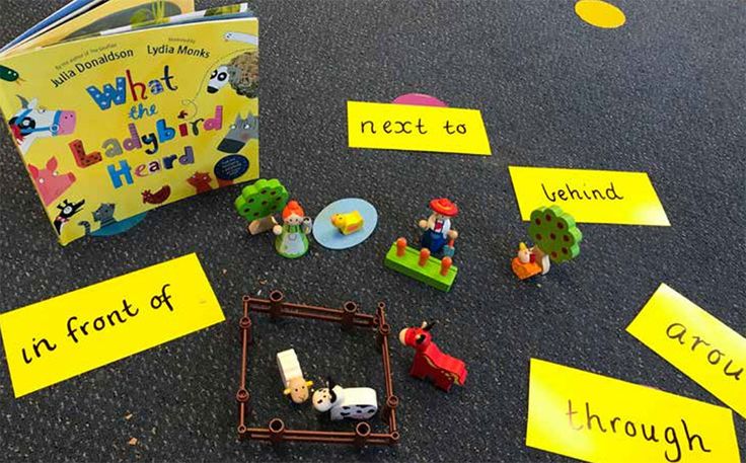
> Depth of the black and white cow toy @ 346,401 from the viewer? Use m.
0.943m.
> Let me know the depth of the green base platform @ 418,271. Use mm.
It's about 1073mm away.
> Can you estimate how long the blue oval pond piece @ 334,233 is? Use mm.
close to 82mm
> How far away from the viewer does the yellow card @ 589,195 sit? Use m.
1.201m from the camera.
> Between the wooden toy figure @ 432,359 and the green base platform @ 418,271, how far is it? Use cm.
approx 13.3cm
